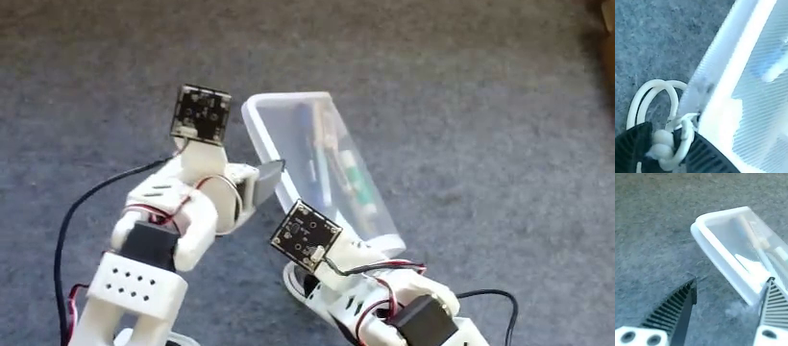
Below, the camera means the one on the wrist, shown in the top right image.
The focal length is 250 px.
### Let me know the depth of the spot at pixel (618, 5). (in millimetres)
191

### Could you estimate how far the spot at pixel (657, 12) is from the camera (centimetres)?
19.9

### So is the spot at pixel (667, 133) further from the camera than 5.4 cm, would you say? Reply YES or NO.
YES

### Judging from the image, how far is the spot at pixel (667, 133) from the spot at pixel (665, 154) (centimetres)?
1.1

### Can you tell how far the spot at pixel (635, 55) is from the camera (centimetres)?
19.0

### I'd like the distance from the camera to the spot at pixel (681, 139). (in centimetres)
11.3

